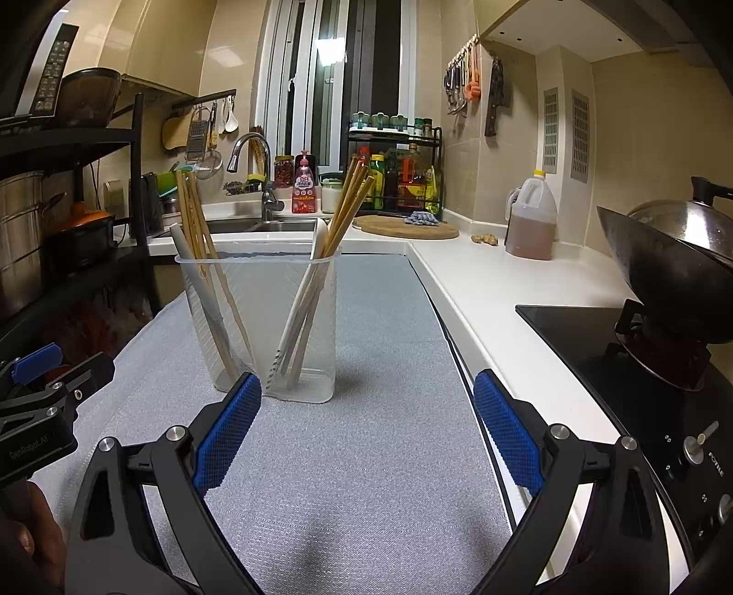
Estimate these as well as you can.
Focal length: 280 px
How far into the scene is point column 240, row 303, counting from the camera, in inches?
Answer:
~9.2 in.
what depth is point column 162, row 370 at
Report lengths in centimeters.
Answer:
~28.6 cm.
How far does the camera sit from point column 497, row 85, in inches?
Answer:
~24.1 in.
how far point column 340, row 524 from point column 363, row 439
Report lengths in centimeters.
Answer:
~8.8 cm.
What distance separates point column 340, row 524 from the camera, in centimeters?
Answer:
~15.7 cm.
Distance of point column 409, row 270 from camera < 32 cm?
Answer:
No.
